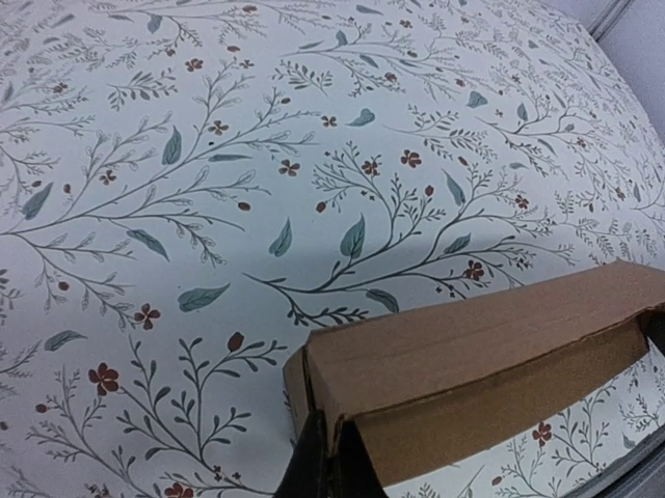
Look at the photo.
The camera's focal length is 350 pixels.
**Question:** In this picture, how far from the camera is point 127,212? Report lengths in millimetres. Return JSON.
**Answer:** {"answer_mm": 204}

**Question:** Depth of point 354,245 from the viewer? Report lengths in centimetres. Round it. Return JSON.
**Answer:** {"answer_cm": 22}

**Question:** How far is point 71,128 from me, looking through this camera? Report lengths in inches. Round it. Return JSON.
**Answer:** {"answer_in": 9}

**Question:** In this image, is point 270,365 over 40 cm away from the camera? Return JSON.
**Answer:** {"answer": false}

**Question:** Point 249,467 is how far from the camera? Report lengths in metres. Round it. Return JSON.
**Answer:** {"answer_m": 0.16}

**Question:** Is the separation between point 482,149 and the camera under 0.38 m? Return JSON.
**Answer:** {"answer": true}

